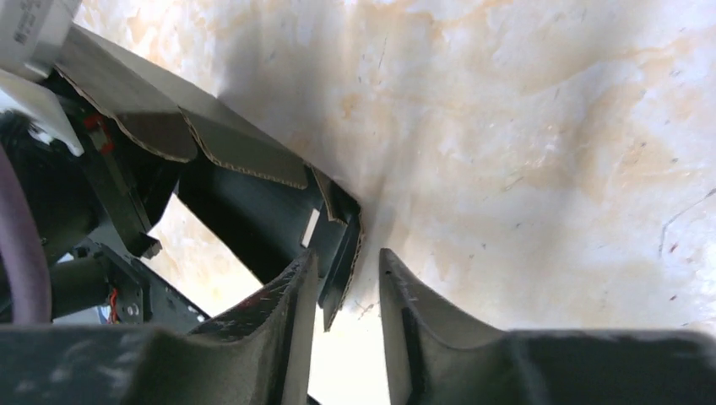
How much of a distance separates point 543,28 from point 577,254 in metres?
0.093

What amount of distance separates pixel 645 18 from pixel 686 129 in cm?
4.1

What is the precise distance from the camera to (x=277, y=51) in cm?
23.4

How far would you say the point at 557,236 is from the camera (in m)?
0.153

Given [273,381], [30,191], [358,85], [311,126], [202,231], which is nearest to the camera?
[273,381]

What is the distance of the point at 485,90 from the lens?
161 millimetres

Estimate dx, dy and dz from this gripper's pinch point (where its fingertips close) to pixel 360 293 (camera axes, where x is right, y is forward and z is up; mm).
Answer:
(5, 74, -33)

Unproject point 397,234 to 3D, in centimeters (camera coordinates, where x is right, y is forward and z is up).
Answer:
(2.1, 20.1, -1.6)

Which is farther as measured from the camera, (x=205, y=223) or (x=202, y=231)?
(x=202, y=231)

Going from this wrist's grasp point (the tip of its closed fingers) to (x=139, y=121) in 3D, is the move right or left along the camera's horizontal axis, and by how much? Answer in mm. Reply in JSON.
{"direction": "left", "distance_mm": 72}

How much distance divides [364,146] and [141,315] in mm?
355

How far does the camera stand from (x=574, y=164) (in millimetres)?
145

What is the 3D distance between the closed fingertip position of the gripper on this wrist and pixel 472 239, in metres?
0.065

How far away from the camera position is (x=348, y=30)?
0.199 meters

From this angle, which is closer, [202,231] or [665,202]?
[665,202]

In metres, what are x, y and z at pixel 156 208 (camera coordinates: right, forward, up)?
(-0.132, 0.237, -0.003)

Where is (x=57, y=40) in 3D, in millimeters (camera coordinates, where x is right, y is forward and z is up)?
(-110, 132, 60)

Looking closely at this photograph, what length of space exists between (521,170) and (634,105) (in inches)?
1.78

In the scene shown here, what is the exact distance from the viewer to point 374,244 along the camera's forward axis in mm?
211

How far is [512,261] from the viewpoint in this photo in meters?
0.166

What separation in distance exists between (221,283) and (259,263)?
0.232 feet

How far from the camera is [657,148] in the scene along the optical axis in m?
0.129

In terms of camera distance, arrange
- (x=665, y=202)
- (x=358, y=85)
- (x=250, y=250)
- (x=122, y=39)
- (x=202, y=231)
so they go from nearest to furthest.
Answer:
(x=665, y=202) < (x=358, y=85) < (x=250, y=250) < (x=202, y=231) < (x=122, y=39)

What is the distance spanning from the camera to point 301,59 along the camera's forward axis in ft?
0.729

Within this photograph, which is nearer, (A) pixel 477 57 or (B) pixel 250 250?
(A) pixel 477 57

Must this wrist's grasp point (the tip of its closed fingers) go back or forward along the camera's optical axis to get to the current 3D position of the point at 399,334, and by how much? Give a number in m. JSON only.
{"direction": "back", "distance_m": 0.067}

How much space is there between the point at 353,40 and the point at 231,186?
143mm
